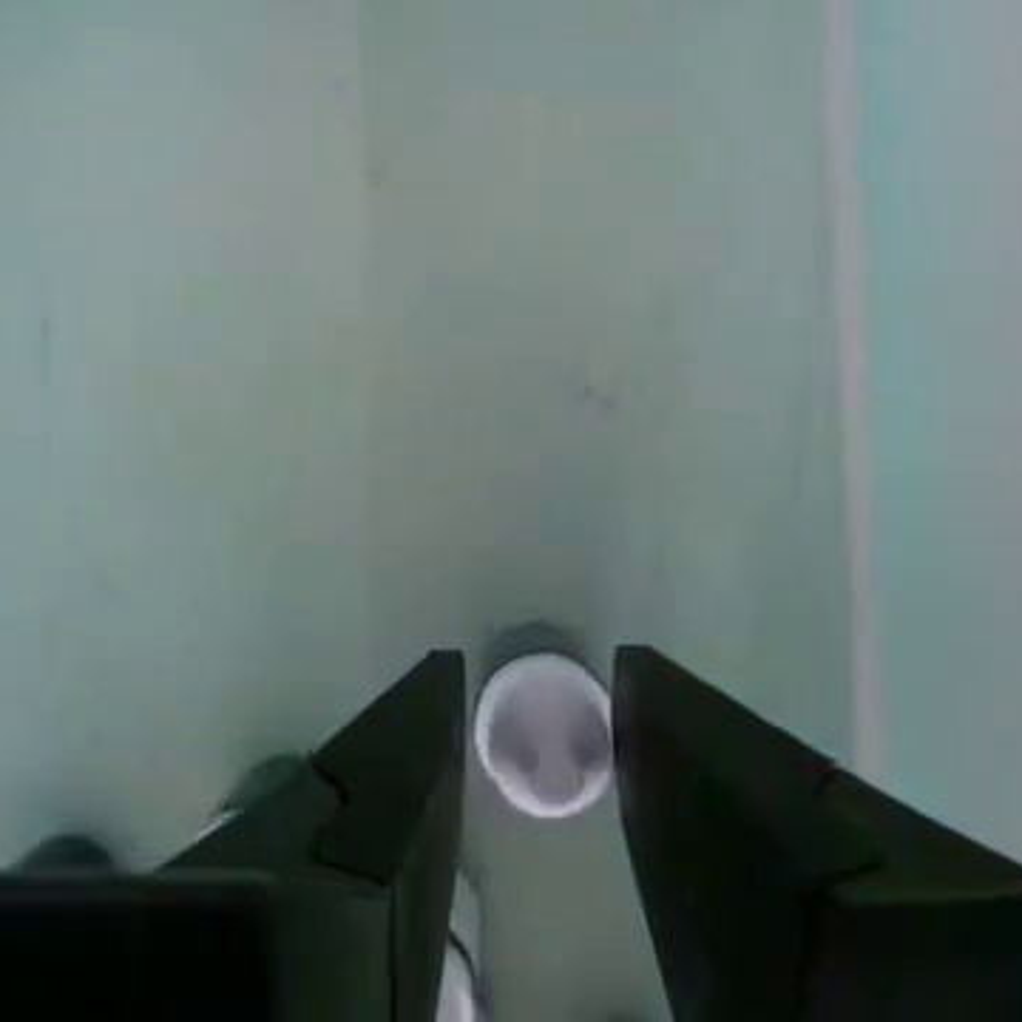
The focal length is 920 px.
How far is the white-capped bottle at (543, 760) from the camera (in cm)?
10.6
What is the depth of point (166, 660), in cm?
14.6
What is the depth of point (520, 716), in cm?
10.7
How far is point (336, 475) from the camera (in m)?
0.143
